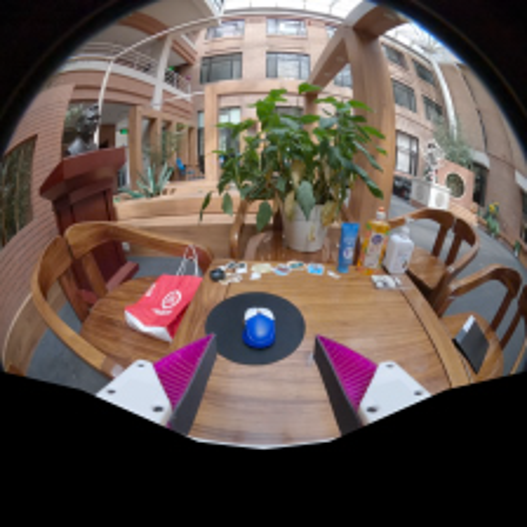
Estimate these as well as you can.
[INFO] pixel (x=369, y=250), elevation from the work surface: 8.2cm
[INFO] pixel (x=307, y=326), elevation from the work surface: 0.0cm
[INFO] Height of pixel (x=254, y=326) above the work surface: 4.4cm
